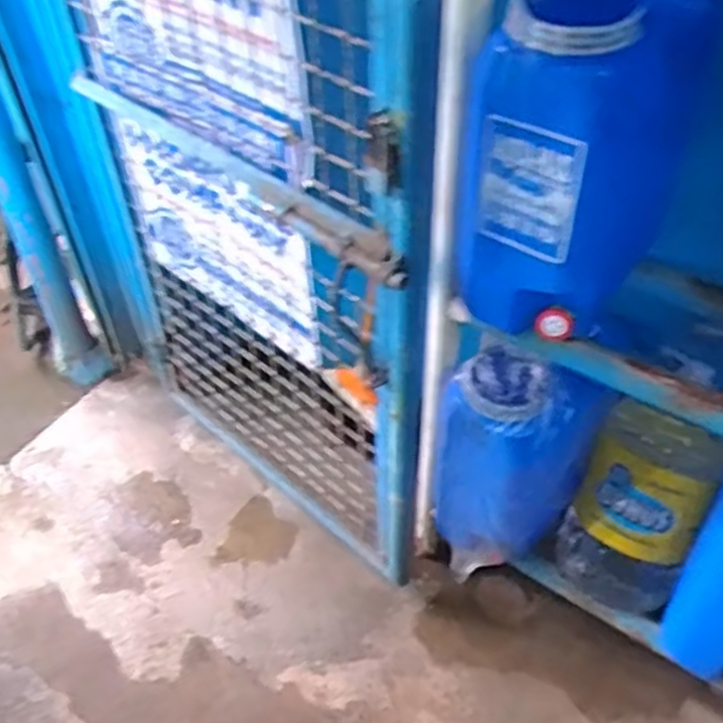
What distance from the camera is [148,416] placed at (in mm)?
1741

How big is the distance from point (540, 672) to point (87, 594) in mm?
853

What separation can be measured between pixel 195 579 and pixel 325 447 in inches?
16.02

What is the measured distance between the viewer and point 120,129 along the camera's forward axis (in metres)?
1.139

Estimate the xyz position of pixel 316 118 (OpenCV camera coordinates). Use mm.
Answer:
(-50, -269, 848)

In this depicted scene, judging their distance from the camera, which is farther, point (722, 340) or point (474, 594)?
point (474, 594)

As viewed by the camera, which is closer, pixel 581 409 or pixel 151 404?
pixel 581 409

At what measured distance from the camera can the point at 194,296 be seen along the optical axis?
4.373 feet

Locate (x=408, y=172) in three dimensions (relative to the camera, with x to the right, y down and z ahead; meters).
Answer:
(0.049, -0.200, 0.817)

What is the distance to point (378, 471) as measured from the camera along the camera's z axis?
51.45 inches

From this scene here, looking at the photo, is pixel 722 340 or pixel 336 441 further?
pixel 336 441

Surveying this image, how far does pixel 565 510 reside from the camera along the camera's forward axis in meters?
1.346

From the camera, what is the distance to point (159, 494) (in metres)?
1.632

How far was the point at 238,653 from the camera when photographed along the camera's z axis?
1448 mm

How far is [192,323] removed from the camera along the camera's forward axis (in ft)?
4.597

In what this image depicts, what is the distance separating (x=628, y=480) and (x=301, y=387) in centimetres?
52.6

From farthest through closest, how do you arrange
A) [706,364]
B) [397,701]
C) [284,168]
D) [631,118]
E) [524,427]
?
[397,701], [706,364], [524,427], [284,168], [631,118]

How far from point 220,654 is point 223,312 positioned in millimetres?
631

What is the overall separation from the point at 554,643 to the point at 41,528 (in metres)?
1.026

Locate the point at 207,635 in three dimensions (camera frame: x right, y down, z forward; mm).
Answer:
(-285, 506, 1467)

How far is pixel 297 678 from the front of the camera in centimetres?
141.8

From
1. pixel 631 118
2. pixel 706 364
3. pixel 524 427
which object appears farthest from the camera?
pixel 706 364

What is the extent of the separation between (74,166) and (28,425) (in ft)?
2.124
